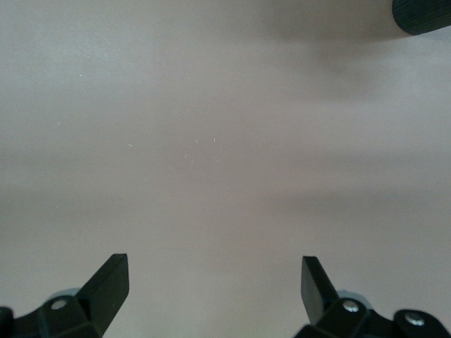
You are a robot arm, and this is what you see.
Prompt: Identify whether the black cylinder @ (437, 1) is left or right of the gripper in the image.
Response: Right

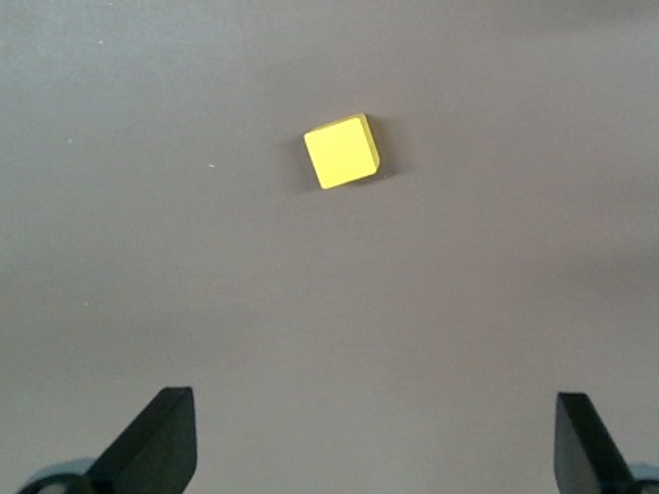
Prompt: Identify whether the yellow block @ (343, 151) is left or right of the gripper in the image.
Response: Left

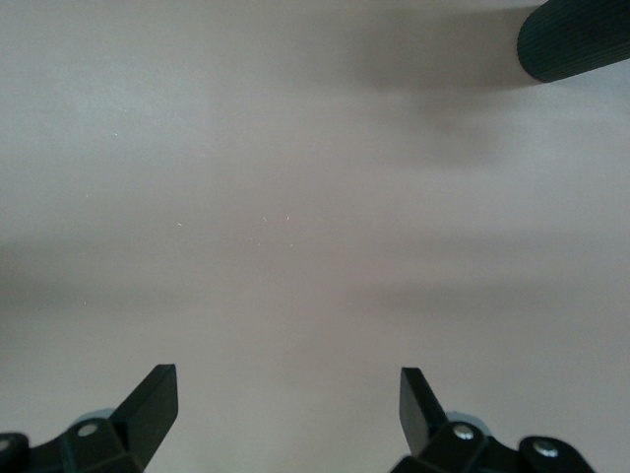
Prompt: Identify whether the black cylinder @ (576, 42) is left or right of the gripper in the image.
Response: Right

